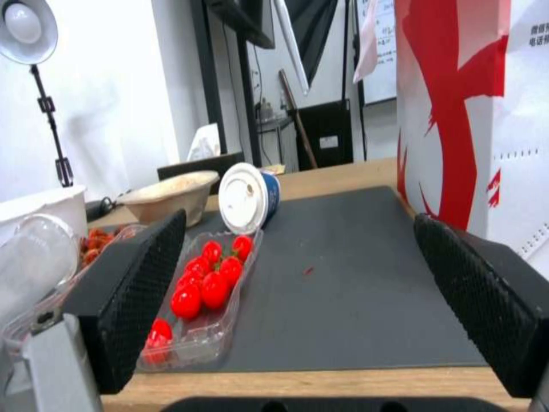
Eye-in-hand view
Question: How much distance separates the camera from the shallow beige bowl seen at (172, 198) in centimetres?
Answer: 50.4

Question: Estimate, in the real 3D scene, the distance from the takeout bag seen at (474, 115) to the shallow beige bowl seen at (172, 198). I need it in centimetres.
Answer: 45.1

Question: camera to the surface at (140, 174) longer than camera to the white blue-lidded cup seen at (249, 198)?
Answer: Yes.

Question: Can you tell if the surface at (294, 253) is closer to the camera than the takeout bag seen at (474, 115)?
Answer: No.

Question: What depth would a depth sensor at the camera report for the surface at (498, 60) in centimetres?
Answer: 19.2

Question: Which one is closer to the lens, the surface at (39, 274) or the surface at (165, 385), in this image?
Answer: surface at (165, 385)

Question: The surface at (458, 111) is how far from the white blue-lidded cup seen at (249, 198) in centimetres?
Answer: 29.6

